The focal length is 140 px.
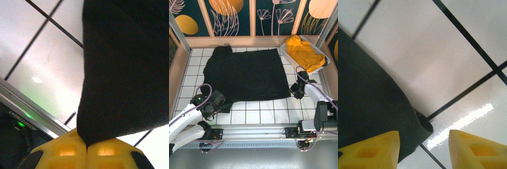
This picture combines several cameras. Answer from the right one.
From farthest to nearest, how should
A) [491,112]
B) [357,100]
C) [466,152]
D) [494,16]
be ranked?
[357,100] → [491,112] → [494,16] → [466,152]

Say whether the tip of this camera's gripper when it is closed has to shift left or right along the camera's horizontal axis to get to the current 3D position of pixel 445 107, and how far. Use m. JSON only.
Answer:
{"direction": "right", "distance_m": 0.020}

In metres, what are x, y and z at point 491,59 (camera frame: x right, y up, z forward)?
(0.050, 0.018, 0.101)

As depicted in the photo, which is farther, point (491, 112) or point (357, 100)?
point (357, 100)

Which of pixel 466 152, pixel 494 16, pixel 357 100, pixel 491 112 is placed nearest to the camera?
pixel 466 152

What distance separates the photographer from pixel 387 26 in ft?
0.366

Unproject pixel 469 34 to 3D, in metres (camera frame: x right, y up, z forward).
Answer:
(0.033, 0.036, 0.099)

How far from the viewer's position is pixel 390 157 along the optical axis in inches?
2.75

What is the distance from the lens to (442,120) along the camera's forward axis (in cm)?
12.7

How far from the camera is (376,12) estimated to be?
4.33 inches

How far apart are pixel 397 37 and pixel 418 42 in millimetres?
18

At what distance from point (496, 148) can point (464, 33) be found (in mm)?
75

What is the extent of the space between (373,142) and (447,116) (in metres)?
0.072

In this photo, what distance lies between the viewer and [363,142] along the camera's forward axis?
7.3cm

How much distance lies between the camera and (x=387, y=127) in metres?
0.137

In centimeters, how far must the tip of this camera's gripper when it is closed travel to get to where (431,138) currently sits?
4.9

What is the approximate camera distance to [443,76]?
11.3 cm

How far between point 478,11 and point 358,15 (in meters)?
0.093

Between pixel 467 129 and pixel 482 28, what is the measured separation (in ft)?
0.273

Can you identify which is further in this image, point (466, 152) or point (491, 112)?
point (491, 112)

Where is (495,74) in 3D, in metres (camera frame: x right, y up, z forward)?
(0.054, 0.008, 0.104)

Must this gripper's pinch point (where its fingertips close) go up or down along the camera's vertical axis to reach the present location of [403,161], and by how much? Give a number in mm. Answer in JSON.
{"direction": "down", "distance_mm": 54}

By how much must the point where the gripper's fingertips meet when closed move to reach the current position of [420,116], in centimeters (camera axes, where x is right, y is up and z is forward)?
(-0.3, 0.6, 3.6)

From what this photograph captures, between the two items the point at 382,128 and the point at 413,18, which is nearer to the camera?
the point at 413,18

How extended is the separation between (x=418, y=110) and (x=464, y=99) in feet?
0.141

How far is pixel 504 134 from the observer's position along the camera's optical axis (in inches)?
4.60

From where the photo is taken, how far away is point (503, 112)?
0.111 metres
